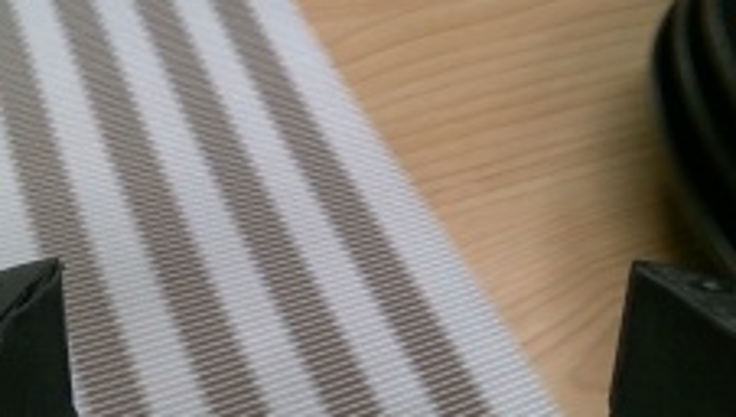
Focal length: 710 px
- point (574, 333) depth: 0.172m
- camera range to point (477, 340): 0.164m
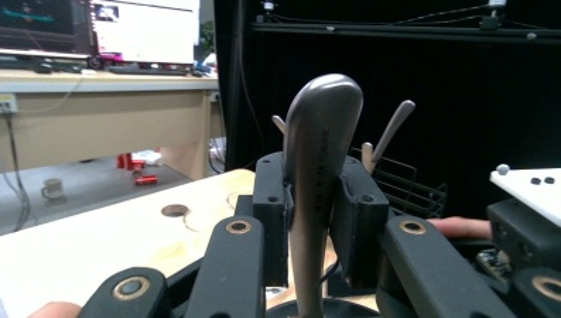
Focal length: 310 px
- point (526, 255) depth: 0.159m
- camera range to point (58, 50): 1.700m
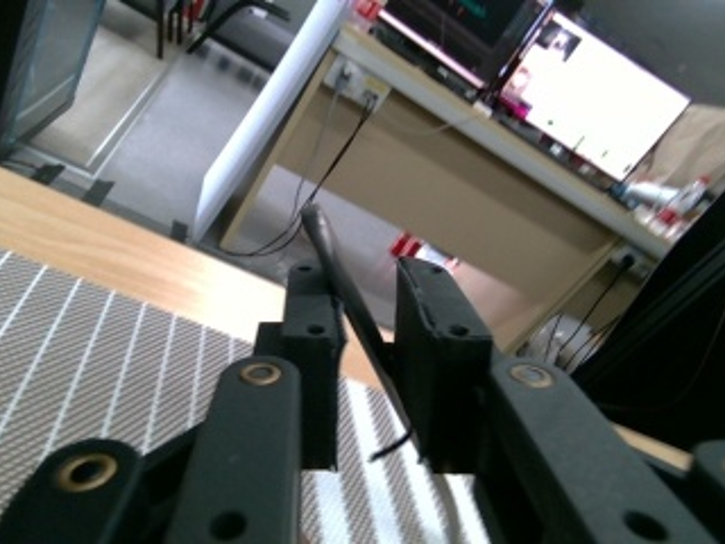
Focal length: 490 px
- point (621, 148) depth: 1.900m
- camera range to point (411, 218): 1.574m
